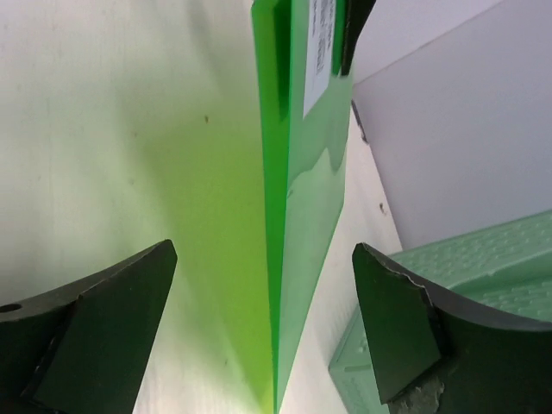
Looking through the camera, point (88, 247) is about 163 millimeters away.
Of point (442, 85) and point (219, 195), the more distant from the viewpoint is point (442, 85).
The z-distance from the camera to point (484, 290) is 433 millimeters.
